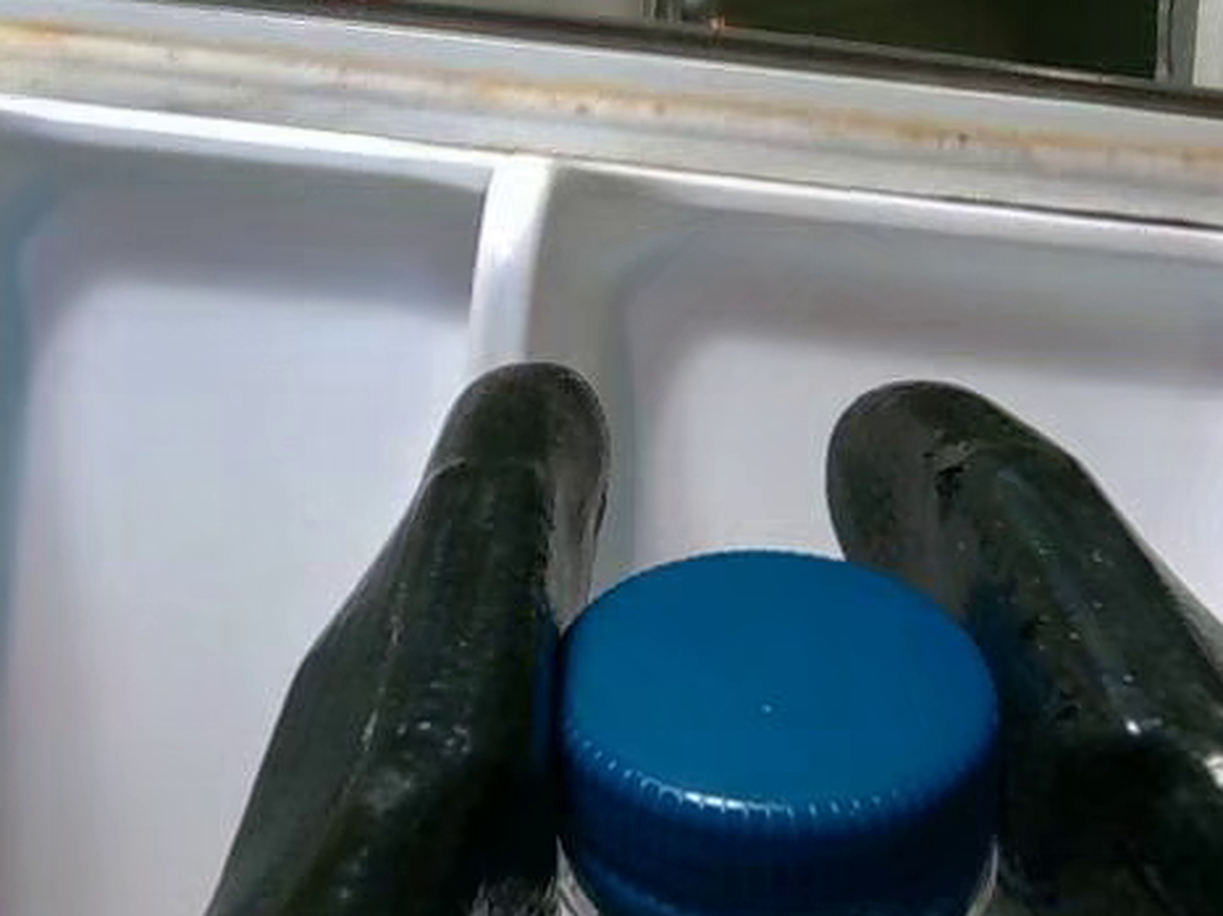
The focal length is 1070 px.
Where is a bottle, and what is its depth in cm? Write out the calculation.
Pixel: (770, 757)
Edge pixels: (562, 766), (995, 766)
Size in pixels = 995 - 562 = 433 px
Actual size ≈ 2.5 cm
Distance = focal length · actual size / size in pixels = 1070 · 2.5 / 433 = 6.2 cm
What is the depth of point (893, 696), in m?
0.063
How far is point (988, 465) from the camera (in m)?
0.076
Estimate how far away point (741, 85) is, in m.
0.226
